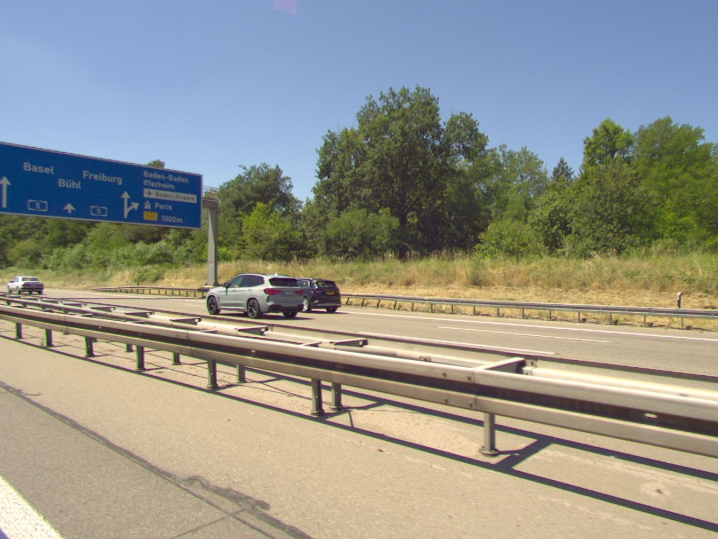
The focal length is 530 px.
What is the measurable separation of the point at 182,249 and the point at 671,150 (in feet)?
200

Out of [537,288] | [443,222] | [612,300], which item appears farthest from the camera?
[443,222]

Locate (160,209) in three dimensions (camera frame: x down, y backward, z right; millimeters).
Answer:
(-4599, -43318, -15547)

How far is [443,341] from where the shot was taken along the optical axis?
13112 millimetres

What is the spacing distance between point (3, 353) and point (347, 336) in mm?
7328

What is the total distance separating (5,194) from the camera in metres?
36.3

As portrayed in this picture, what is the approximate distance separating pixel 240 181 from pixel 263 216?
18.4 metres

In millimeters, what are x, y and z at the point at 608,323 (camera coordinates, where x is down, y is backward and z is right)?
(2160, -21018, 10243)

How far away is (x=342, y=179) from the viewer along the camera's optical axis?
44474 millimetres

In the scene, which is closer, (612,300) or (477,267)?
(612,300)

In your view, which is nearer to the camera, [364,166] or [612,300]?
[612,300]

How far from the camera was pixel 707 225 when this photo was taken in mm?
31525

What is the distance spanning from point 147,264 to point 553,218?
1909 inches

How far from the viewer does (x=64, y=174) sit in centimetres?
3867

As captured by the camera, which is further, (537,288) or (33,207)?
(33,207)

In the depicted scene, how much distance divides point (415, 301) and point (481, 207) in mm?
20757

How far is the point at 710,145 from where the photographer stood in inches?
1718

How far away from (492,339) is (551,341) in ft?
5.00

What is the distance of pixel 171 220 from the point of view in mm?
44023

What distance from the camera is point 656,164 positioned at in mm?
45246

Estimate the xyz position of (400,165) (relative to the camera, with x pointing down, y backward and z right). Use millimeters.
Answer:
(-8679, -45221, 3572)

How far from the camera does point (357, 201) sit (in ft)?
153

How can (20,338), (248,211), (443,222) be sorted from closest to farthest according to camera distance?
(20,338) → (443,222) → (248,211)
